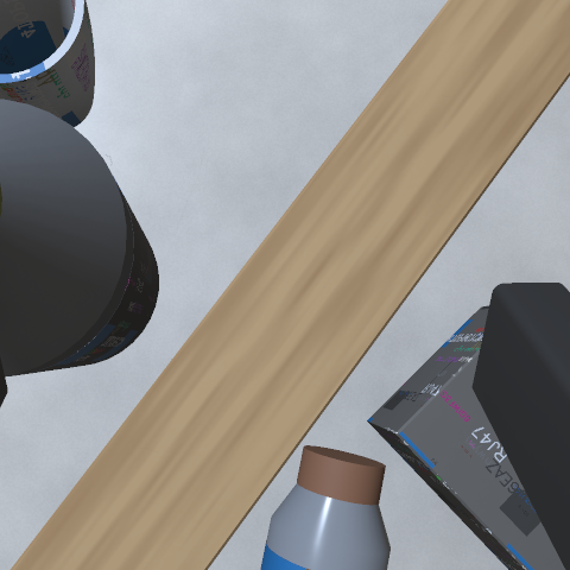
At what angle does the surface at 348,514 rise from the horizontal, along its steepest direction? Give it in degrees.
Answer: 27
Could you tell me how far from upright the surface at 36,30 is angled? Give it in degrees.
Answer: 10
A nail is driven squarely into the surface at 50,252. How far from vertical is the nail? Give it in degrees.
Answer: 57
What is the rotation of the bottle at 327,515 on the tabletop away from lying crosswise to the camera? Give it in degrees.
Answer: 79
